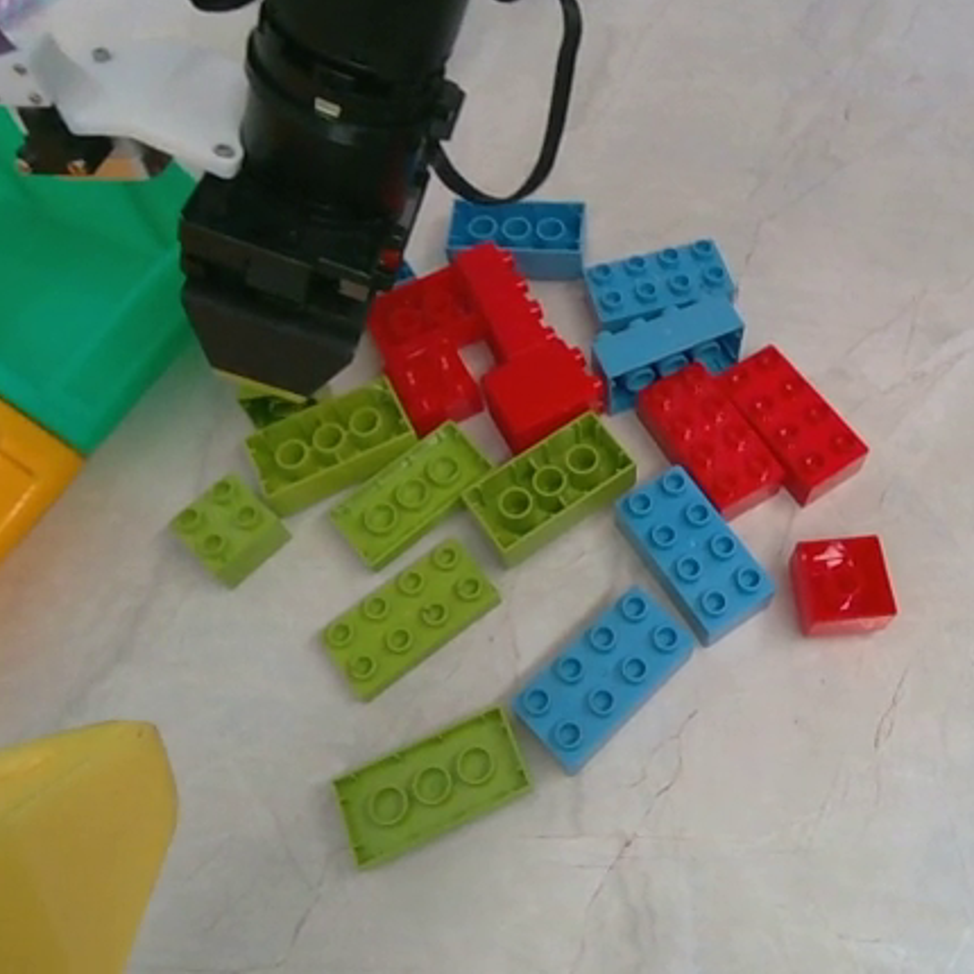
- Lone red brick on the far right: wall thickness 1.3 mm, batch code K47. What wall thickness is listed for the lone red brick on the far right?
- The listed wall thickness is 1.3 mm.
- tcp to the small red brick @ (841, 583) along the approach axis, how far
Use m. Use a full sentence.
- Only counting the approach direction, the small red brick @ (841, 583) is forward of the fingertip plane by 0.202 meters.
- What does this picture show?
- Red, blue and lime-green toy building bricks are scattered on a pale, marble-like surface, with a black mechanical arm part above them and green and orange objects at the left.
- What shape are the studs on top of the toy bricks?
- The studs are round.
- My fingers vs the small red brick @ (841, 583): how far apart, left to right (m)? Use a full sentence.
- The off-center distance of the small red brick @ (841, 583) from the gripper centerline is 0.086 meters right.
